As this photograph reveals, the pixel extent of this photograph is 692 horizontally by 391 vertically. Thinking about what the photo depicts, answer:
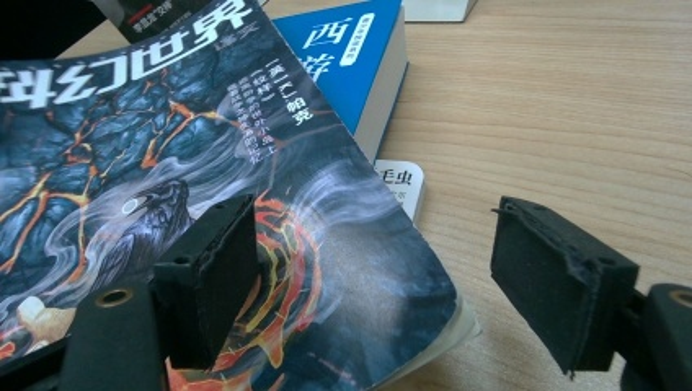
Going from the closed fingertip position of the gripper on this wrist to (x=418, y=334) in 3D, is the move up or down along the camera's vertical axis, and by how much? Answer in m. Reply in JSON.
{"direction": "down", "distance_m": 0.024}

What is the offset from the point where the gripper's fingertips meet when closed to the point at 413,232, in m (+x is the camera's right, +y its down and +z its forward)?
(0.008, 0.003, -0.023)

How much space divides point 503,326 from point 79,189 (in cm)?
17.0

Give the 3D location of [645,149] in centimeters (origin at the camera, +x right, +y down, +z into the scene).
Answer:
(12.0, -1.9, 14.1)

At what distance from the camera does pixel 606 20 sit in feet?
0.625

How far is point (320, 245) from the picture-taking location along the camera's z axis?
0.092 meters

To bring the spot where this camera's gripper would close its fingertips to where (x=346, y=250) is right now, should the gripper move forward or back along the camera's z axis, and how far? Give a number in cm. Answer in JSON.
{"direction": "back", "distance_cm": 2.3}

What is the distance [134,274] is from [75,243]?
0.114 ft

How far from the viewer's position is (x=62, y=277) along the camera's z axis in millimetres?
105

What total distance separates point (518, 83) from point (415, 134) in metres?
0.059

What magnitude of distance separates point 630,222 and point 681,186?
2.4 cm

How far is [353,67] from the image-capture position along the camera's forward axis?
0.523 feet

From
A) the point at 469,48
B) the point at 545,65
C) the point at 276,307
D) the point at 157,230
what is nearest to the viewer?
the point at 276,307

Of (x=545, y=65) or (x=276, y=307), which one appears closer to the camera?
(x=276, y=307)

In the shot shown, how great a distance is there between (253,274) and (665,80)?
192 millimetres

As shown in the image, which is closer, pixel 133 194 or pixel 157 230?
pixel 157 230

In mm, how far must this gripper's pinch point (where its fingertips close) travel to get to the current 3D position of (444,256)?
46

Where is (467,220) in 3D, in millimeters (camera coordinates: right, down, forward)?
(51, 11, 147)

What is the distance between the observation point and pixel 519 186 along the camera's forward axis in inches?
5.85

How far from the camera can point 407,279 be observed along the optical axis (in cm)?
8.3

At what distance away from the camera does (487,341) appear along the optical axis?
0.119m

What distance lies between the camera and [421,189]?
15.2 cm

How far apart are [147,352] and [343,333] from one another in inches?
1.68

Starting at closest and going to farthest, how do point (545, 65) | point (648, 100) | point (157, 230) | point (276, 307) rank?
point (276, 307)
point (157, 230)
point (648, 100)
point (545, 65)

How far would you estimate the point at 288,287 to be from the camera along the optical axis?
89mm

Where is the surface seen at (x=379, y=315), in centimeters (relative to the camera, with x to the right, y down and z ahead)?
(0.8, 2.7, 8.1)

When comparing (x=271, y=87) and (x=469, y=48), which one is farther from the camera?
(x=469, y=48)
